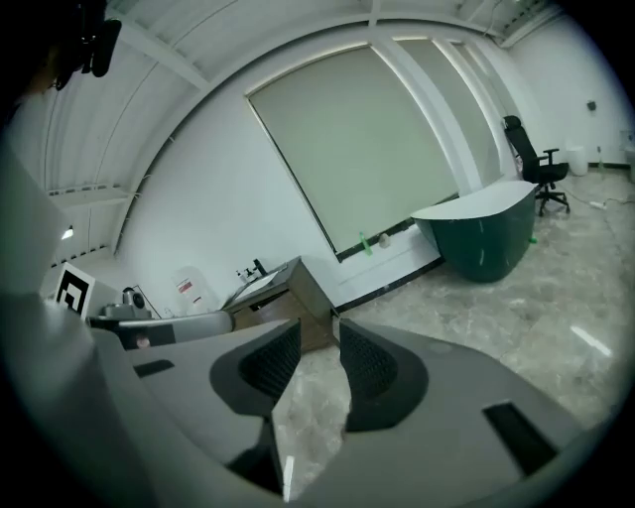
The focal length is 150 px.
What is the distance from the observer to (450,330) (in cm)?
72.8

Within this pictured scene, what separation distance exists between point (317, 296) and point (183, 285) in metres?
1.535

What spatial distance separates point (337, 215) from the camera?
1.482m

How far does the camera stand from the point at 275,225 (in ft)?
4.444

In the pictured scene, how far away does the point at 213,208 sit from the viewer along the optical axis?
1357mm

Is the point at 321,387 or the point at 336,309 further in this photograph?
the point at 336,309

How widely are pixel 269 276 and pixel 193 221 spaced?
3.747 ft

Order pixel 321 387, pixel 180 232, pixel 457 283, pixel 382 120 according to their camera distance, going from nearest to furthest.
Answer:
pixel 321 387
pixel 457 283
pixel 382 120
pixel 180 232

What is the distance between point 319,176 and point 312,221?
1.585ft

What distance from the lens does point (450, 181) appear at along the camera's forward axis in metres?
1.271

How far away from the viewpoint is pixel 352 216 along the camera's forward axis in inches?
57.94

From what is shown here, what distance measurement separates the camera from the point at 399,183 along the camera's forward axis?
1.345 m

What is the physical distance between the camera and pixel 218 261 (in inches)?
59.07

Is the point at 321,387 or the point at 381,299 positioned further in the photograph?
the point at 381,299

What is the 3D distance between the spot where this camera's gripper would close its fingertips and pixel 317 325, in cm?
106.0

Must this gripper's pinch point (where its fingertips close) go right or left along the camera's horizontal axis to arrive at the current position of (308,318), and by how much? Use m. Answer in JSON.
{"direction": "left", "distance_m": 0.080}

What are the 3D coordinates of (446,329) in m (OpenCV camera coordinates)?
(0.845, 0.542, 0.754)

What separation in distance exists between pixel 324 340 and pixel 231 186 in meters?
1.629

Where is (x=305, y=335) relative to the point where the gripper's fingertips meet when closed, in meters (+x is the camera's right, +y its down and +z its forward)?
(-0.108, 0.614, 0.949)

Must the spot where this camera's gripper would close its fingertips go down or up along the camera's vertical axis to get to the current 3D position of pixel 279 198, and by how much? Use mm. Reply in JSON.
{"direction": "up", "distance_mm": 504}

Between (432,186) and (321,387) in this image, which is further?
(432,186)

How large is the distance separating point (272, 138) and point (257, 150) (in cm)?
25.7

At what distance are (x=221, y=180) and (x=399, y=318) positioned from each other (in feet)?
6.828

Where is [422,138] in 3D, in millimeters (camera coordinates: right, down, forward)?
(1074, -1165, 1190)

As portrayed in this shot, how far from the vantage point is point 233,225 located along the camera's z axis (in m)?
1.384

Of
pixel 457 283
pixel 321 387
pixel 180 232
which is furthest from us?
pixel 180 232

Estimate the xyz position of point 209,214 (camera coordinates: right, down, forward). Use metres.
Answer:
(-1.176, -0.363, 1.375)
